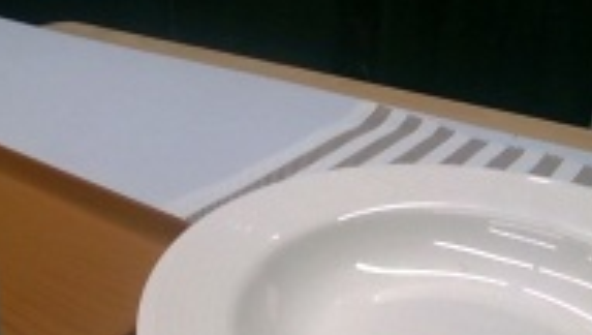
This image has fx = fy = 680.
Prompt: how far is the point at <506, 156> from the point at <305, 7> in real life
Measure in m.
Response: 1.308 meters

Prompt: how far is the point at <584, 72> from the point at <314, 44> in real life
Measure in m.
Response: 0.653 meters

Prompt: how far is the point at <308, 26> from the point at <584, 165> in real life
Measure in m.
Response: 1.333 meters

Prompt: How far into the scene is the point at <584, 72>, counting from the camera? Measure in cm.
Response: 169.3 centimeters

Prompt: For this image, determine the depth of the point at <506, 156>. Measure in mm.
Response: 410 millimeters

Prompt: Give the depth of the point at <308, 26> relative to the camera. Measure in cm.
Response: 168.1 centimeters

